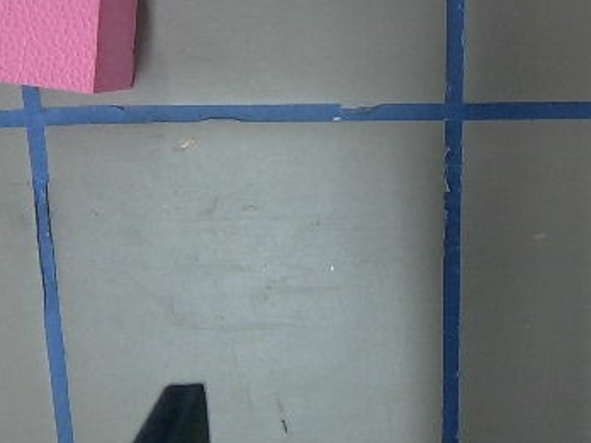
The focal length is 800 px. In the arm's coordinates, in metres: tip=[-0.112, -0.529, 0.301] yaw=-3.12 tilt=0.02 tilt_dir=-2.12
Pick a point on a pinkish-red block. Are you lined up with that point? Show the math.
Pinkish-red block: at (53, 22)
Spot straight below the gripper: (417, 168)
Offset right in the picture ≈ -0.175 m
Offset up in the picture ≈ 0.084 m
Picture right, in the arm's axes = (cos(yaw), sin(yaw)) = (cos(-3.12), sin(-3.12)) = (-1.000, -0.022)
Picture up, in the arm's axes = (-sin(yaw), cos(yaw)) = (0.022, -1.000)
Move = offset right · picture right + offset up · picture up = -0.175 · (-1.000, -0.022) + 0.084 · (0.022, -1.000) = (0.177, -0.080) m
Goal = tip + move = (-0.112, -0.529) + (0.177, -0.080) = (0.065, -0.609) m
Length of the move = √(0.177² + (-0.080)²) = 0.194 m
Lined up (within 0.02 m)? 0.194 ≥ 0.02, so no
